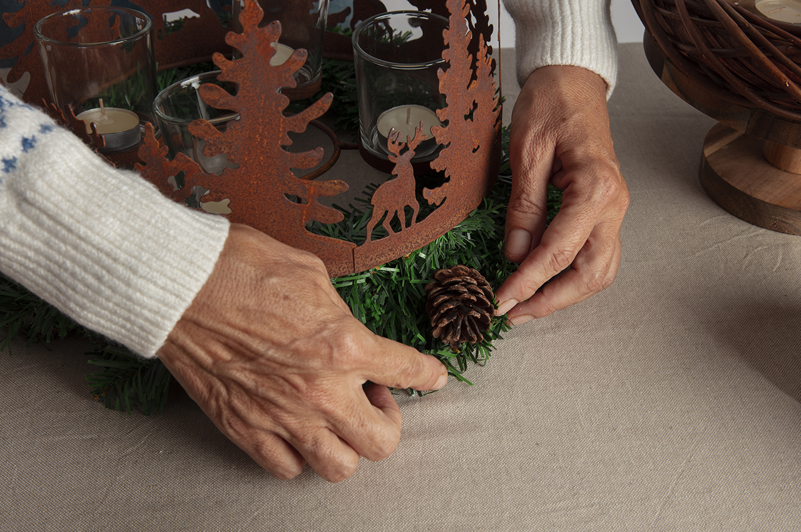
- Give me the depth of the pine cone at (459, 305).
- That's 18.0 in.
- From the camera's point of view, which is nearer: point (0, 133) or point (484, 91)?
- I'd say point (0, 133).
- depth from camera for point (723, 191)
- About 23.4 in from the camera.
- Depth estimate for the metal deer silhouette cutout at (397, 186), please.
- It's 17.3 in away.
- Looking at this photo, what's the depth of point (351, 333)?
- Close to 15.9 in.
